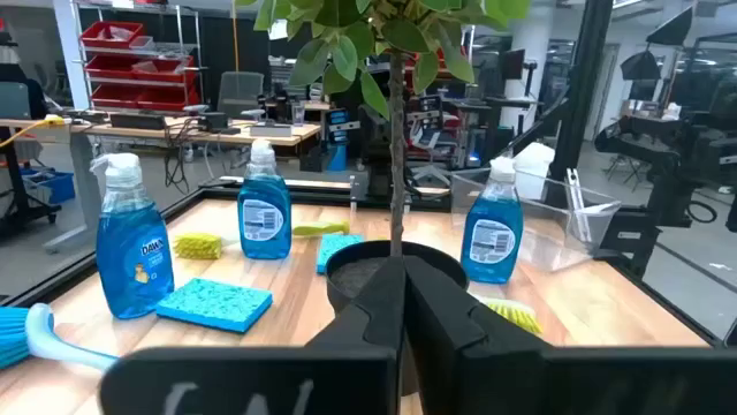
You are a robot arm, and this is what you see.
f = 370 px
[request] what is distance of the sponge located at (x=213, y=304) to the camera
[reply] around 39.4 centimeters
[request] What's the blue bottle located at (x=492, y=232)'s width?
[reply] around 7.0 centimeters
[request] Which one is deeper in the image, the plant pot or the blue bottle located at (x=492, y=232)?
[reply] the blue bottle
